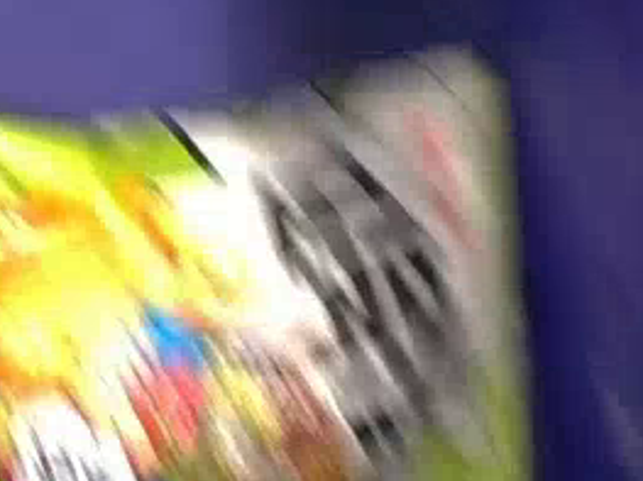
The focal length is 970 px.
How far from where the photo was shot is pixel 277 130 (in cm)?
33.1

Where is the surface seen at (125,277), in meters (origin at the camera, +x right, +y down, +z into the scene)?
(-0.064, 0.012, 0.316)

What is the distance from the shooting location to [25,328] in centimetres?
31.1

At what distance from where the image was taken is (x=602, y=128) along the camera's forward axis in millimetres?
293

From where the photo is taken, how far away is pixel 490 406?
0.343m

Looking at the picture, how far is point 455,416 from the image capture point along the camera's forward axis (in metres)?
0.340

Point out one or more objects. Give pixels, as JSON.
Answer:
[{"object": "snack bag", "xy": [182, 318]}]

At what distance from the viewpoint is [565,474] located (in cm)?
33.9

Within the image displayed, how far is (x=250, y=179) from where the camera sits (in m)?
0.327

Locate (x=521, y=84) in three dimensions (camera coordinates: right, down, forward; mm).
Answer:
(71, -56, 338)

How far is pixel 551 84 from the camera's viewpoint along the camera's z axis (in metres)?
0.318
